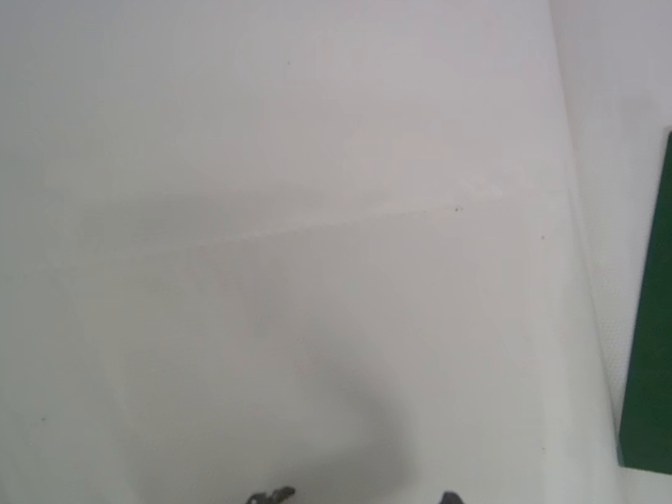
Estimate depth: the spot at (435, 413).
0.120 meters
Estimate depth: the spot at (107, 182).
0.111 meters
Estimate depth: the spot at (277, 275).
0.115 meters
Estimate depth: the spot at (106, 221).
0.110 meters
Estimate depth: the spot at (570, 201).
0.130 meters
